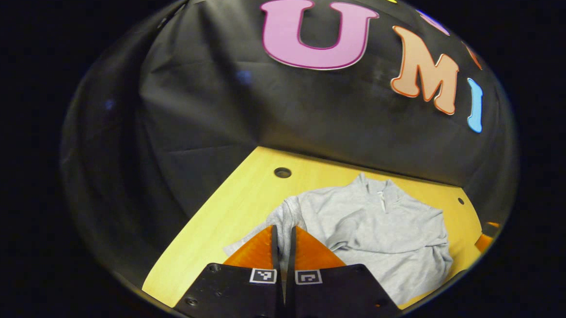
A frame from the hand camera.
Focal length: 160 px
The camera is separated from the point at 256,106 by 445 mm.
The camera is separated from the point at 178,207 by 616 mm.
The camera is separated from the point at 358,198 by 340 mm.
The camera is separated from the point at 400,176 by 470 mm.
